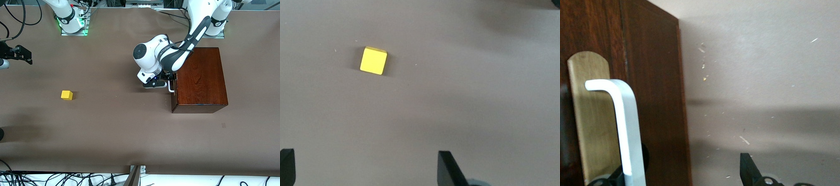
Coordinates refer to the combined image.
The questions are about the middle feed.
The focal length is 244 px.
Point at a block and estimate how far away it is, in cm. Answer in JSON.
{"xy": [372, 60], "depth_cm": 53.1}
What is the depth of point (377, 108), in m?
0.604
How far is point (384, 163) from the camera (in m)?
0.632
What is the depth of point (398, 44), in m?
0.575
